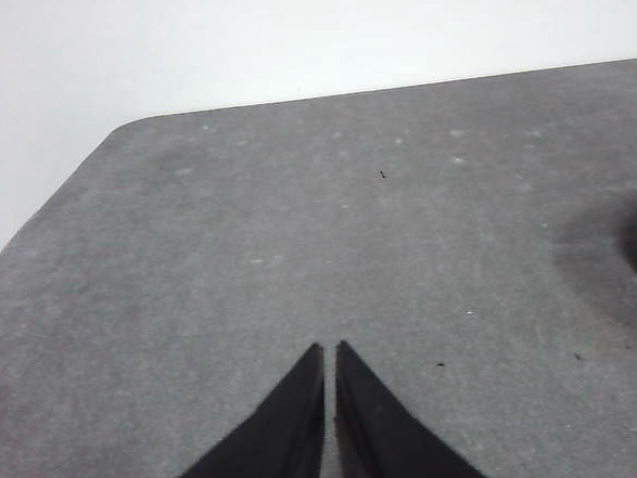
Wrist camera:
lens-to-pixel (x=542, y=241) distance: 35.4cm
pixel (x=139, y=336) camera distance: 31.9cm
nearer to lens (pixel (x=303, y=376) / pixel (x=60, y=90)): pixel (x=303, y=376)
